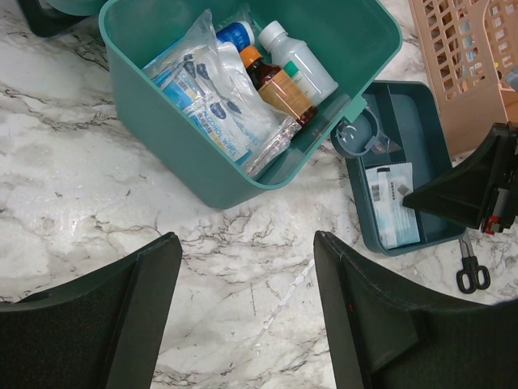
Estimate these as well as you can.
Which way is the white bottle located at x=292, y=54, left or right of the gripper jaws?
Right.
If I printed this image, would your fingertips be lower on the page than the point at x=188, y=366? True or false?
False.
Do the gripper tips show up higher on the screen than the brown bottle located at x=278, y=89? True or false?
False.
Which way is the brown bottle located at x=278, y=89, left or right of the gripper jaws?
Right.
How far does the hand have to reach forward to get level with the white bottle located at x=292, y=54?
Roughly 10 in.
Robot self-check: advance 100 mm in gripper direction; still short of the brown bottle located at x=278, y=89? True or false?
True.
